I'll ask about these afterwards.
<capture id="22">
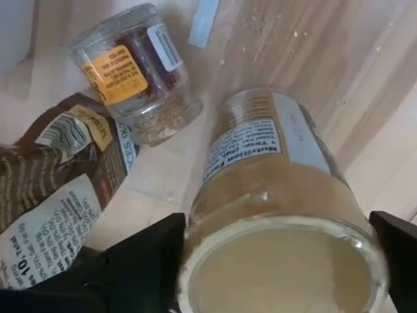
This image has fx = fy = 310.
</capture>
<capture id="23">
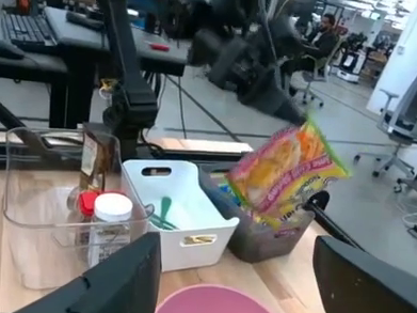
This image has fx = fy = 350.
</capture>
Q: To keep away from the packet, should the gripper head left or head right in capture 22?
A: Right.
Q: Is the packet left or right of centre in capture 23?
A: Right.
